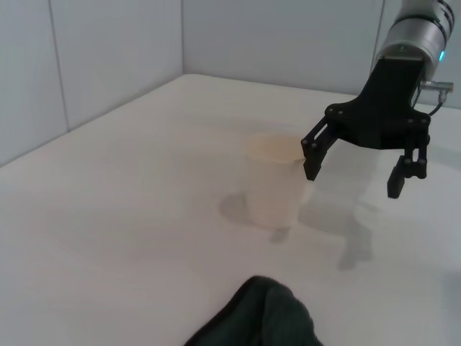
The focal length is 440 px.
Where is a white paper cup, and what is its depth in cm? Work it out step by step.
Pixel: (277, 184)
Endpoints: (278, 134), (280, 227)
Apparent span = sqrt((280 - 278)^2 + (227 - 134)^2) = 93 px
Actual span: about 9.4 cm
Distance = focal length * actual span / apparent span = 440 * 9.4 / 93 = 44.5 cm
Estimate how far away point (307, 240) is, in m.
0.43
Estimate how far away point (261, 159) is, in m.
0.40
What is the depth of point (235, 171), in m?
0.55
